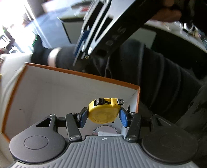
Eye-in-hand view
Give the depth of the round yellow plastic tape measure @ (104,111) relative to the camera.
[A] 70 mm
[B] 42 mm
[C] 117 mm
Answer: [C] 117 mm
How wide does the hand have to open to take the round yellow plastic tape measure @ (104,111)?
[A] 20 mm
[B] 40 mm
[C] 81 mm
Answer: [B] 40 mm
